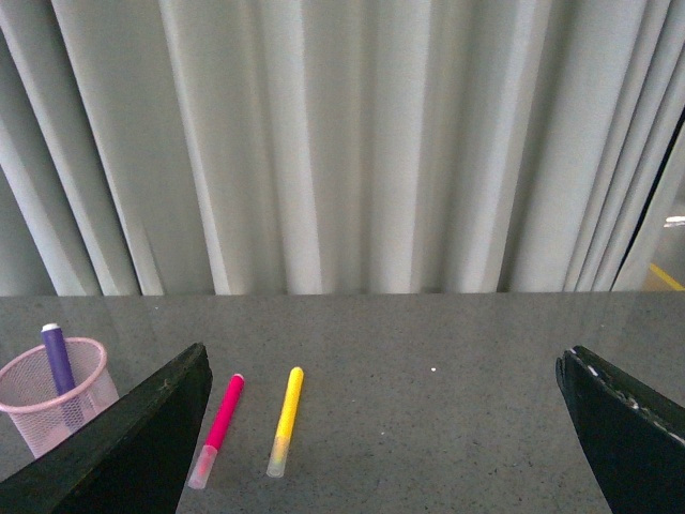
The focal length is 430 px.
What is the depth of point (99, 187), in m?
0.58
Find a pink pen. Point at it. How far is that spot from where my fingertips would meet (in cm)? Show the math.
Where the fingertips would meet: pixel (376, 358), depth ≈ 10.0 cm
Pink pen: pixel (217, 433), depth ≈ 41.7 cm
Ahead = object depth - fingertip depth = 41.7 - 10.0 = 31.7 cm
Right of the fingertips ≈ -13.1 cm
Down from the fingertips ≈ 14.6 cm
Total distance = sqrt(ahead^2 + right^2 + down^2) = sqrt(31.7^2 + (-13.1)^2 + 14.6^2) = 37.3 cm
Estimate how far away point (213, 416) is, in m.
0.45
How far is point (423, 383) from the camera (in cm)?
48.7
